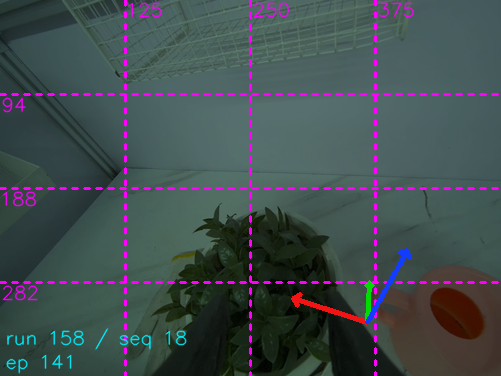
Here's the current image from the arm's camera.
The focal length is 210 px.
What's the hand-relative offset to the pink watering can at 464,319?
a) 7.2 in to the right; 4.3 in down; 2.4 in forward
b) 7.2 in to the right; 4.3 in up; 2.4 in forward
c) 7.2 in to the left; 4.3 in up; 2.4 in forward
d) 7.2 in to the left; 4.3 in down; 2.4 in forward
a
